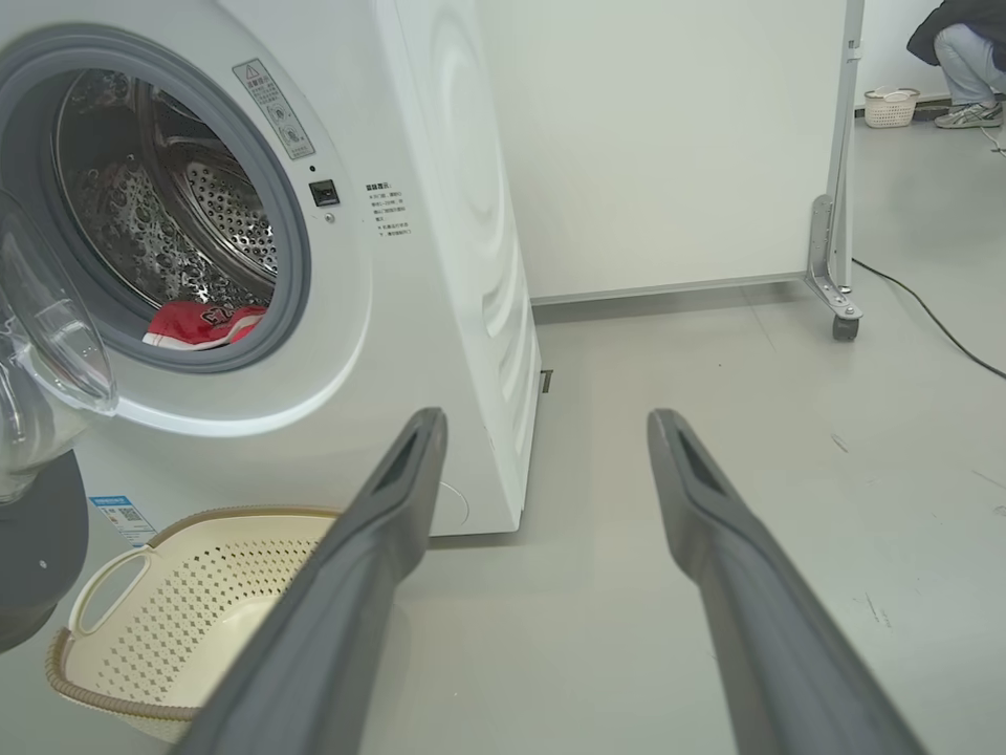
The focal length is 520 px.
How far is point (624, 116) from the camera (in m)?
0.92
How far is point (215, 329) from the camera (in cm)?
61.3
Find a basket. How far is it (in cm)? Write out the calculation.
Position in the image: (137, 667)
Edges: (98, 709), (241, 509)
Apparent size = √((241 − 98)² + (709 − 509)²) = 246 px
Actual size ≈ 25.2 cm
Distance from the camera = focal length × actual size ÷ apparent size = 520 × 25.2 ÷ 246 = 53.3 cm
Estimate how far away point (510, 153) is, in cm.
97.3
